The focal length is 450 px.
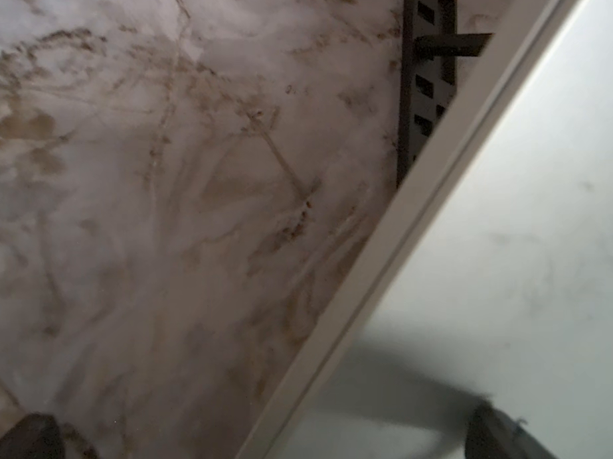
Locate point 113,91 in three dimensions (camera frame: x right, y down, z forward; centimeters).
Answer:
(-5.3, -3.6, 11.7)

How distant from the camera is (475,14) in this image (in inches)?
8.98

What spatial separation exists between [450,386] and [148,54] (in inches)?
4.33

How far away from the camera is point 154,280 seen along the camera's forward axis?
4.72 inches

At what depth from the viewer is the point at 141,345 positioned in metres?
0.12

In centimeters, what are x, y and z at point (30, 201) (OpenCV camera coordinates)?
(-6.7, -0.6, 10.3)

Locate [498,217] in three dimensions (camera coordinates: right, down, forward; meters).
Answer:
(0.027, -0.002, 0.067)

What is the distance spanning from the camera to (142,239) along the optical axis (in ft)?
0.39

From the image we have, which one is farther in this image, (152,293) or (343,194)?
(343,194)

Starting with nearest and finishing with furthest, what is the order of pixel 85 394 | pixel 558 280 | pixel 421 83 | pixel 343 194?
pixel 558 280, pixel 85 394, pixel 343 194, pixel 421 83

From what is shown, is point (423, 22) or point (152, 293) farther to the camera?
point (423, 22)

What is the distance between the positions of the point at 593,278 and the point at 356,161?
93mm

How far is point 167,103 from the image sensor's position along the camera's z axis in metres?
0.13

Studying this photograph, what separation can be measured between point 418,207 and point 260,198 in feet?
0.28

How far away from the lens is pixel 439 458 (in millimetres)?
112

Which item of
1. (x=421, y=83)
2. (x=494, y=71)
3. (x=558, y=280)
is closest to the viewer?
(x=494, y=71)

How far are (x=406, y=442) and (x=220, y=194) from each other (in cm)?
7.7

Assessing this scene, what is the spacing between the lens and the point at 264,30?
0.489ft

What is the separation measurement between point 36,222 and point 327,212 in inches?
3.59

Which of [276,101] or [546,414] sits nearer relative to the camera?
[546,414]

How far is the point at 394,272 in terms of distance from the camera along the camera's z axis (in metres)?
0.07

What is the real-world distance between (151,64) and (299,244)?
0.07 m

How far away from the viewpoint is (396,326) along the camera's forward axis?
0.07 metres
